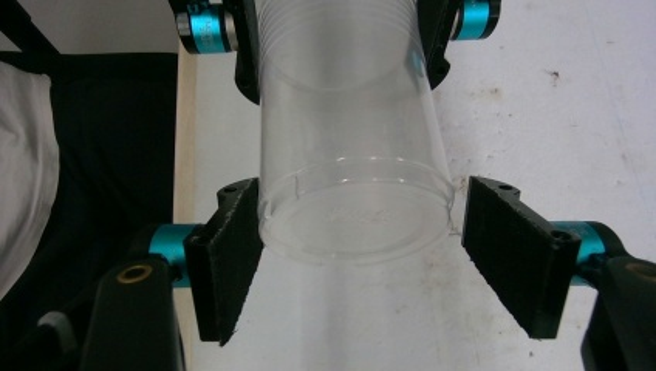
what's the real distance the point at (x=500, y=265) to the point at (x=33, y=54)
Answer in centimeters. approx. 60.6cm
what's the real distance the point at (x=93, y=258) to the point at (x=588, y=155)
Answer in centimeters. approx. 41.6cm
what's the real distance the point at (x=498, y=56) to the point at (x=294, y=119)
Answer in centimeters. approx. 22.1cm
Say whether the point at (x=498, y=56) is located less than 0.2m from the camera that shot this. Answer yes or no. no
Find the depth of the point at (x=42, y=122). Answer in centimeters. approx. 32.7cm
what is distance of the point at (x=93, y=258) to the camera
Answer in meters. approx. 0.309m
